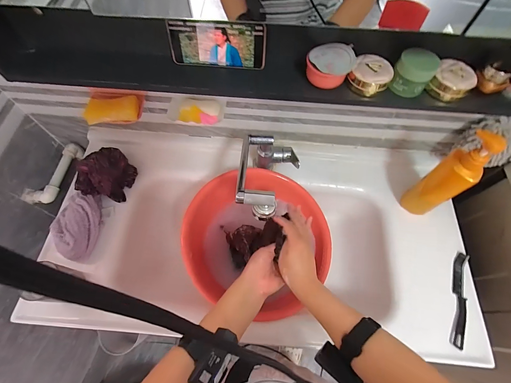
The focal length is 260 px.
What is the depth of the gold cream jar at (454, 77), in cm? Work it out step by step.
Edges: (464, 62), (442, 101)
Actual size across the view ≈ 7.9 cm
Size in the image = √((464 - 442)² + (101 - 62)²) = 45 px
Distance = focal length · actual size / size in the image = 260 · 7.9 / 45 = 45.6 cm
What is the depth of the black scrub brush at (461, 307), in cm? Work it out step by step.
Edges: (461, 252), (457, 348)
Actual size across the view ≈ 21.5 cm
Size in the image = √((461 - 457)² + (348 - 252)²) = 96 px
Distance = focal length · actual size / size in the image = 260 · 21.5 / 96 = 58.2 cm
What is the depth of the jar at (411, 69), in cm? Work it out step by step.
Edges: (425, 49), (401, 96)
Actual size across the view ≈ 9.1 cm
Size in the image = √((425 - 401)² + (96 - 49)²) = 53 px
Distance = focal length · actual size / size in the image = 260 · 9.1 / 53 = 44.6 cm
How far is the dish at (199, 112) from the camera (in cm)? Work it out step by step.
Edges: (167, 109), (223, 114)
Actual size across the view ≈ 12.8 cm
Size in the image = √((223 - 167)² + (114 - 109)²) = 56 px
Distance = focal length · actual size / size in the image = 260 · 12.8 / 56 = 59.4 cm
